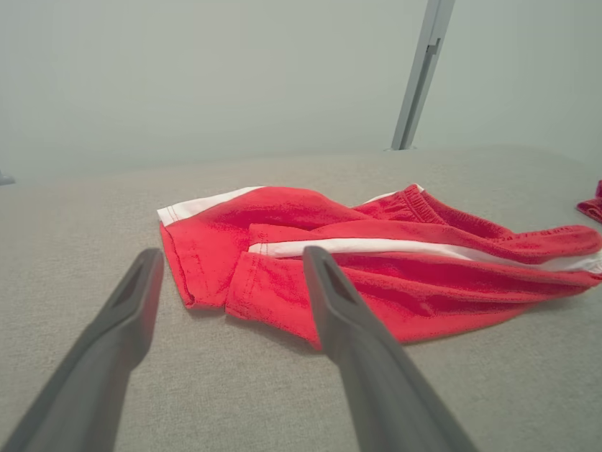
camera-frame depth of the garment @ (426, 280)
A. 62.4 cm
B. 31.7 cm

B

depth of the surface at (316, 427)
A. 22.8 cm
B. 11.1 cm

A

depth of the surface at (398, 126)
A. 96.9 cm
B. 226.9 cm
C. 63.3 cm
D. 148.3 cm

A

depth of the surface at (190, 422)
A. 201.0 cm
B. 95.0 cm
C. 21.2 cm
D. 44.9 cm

C

